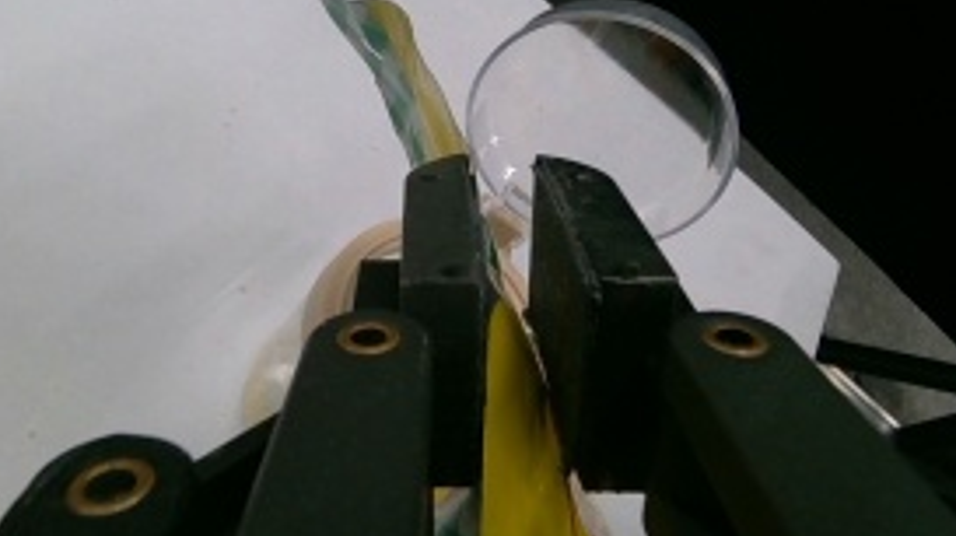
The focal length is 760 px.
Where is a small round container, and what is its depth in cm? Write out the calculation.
Position in the image: (600, 92)
Edges: (472, 99), (736, 127)
Span in the image = sqrt((736 - 472)^2 + (127 - 99)^2) = 265 px
Real span: about 7.4 cm
Distance = focal length * real span / span in the image = 760 * 7.4 / 265 = 21.2 cm
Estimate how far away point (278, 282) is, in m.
0.320
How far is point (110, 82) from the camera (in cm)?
32.9
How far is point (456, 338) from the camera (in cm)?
8.0
